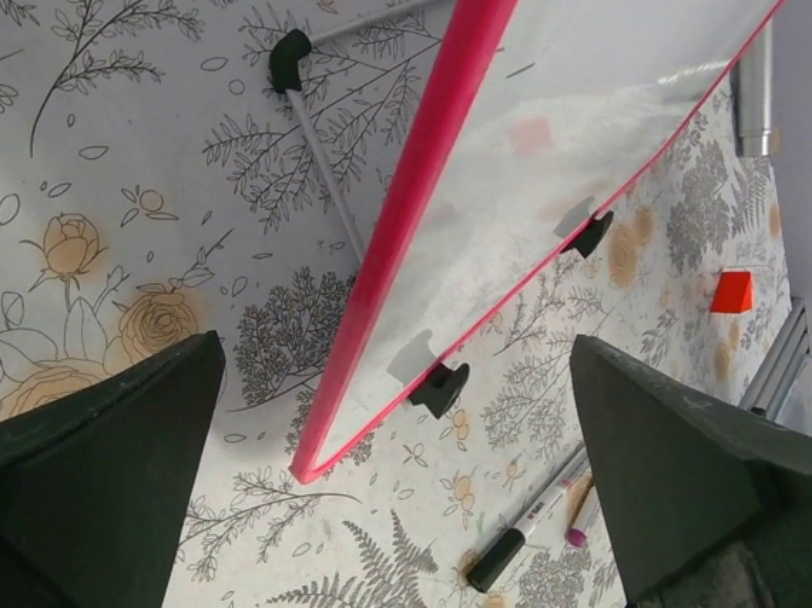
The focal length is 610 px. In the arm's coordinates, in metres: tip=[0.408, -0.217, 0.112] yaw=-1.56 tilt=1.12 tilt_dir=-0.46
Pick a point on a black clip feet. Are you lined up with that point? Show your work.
Black clip feet: pixel (438, 390)
Where the gripper would land, going straight down: (206, 335)
Error right in the image ≈ 0.099 m
Error up in the image ≈ -0.026 m
Image right, in the arm's axes = (cos(yaw), sin(yaw)) = (cos(-1.56), sin(-1.56)) = (0.011, -1.000)
Image up, in the arm's axes = (-sin(yaw), cos(yaw)) = (1.000, 0.011)
Move = error right × image right + error up × image up = 0.099 × (0.011, -1.000) + (-0.026) × (1.000, 0.011) = (-0.025, -0.099) m
New position = tip + move = (0.408, -0.217) + (-0.025, -0.099) = (0.383, -0.316) m
Distance to move = √((-0.025)² + (-0.099)²) = 0.102 m
Lined up (within 0.02 m)? 0.102 ≥ 0.02, so no
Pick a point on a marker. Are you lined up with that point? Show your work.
Marker: pixel (485, 573)
Where the gripper would land, going straight down: (206, 335)
Error right in the image ≈ 0.157 m
Error up in the image ≈ -0.129 m
Image right, in the arm's axes = (cos(yaw), sin(yaw)) = (cos(-1.56), sin(-1.56)) = (0.011, -1.000)
Image up, in the arm's axes = (-sin(yaw), cos(yaw)) = (1.000, 0.011)
Move = error right × image right + error up × image up = 0.157 × (0.011, -1.000) + (-0.129) × (1.000, 0.011) = (-0.127, -0.158) m
New position = tip + move = (0.408, -0.217) + (-0.127, -0.158) = (0.281, -0.375) m
Distance to move = √((-0.127)² + (-0.158)²) = 0.203 m
Lined up (within 0.02 m)? 0.203 ≥ 0.02, so no
